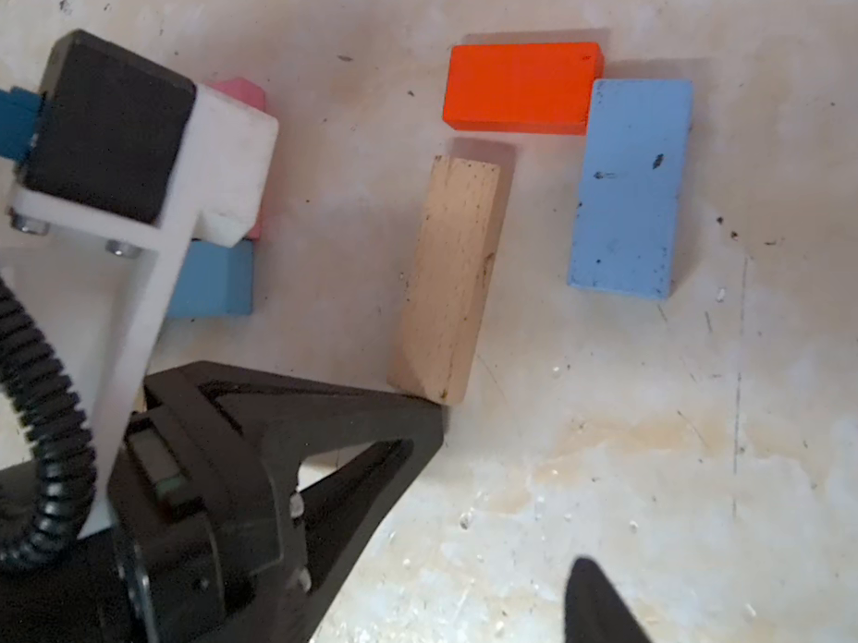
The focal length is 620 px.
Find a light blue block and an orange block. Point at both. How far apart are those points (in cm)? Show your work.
Light blue block: pixel (641, 112), depth ≈ 18.5 cm
Orange block: pixel (518, 89), depth ≈ 20.5 cm
Difference across the image ≈ 3.5 cm
Depth difference = 20.5 - 18.5 = 2.0 cm
Straight-line distance = sqrt(difference across the image^2 + depth difference^2) = sqrt(3.5^2 + 2.0^2) = 4.0 cm
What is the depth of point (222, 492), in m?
0.123
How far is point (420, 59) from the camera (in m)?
0.236
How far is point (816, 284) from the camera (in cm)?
17.5
